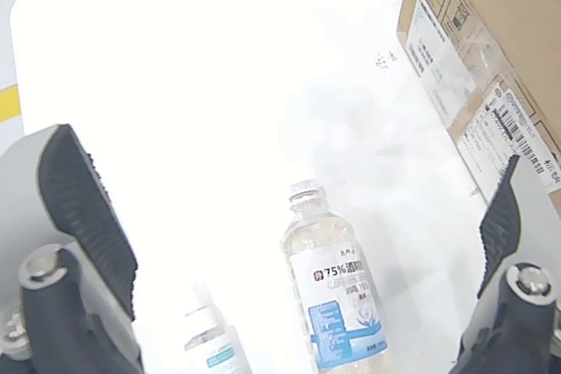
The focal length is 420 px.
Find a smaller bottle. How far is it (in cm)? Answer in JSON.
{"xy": [221, 368], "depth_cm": 35.0}
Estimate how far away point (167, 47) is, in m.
0.491
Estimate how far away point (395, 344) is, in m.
0.376
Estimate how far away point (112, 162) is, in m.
0.451
